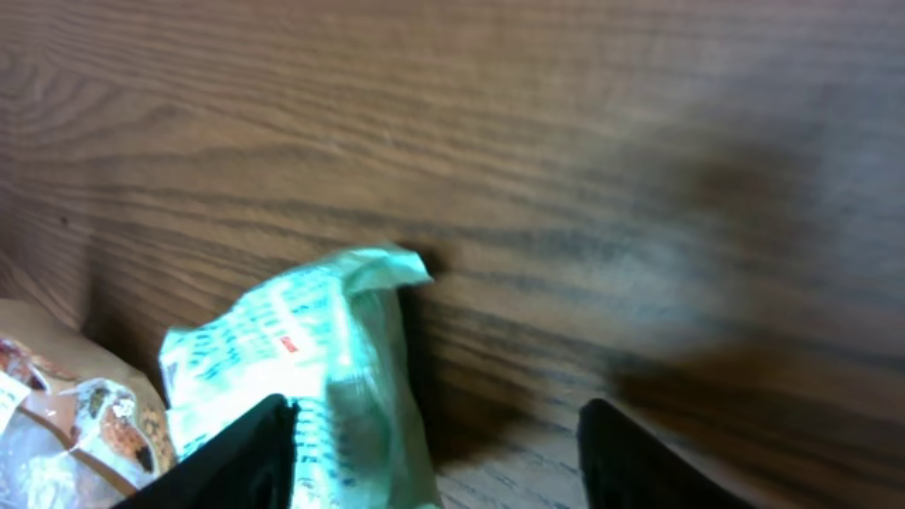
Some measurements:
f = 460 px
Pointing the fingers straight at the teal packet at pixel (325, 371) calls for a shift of 2.6 cm left and 0.7 cm up.
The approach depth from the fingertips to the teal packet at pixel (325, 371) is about 0.7 cm.
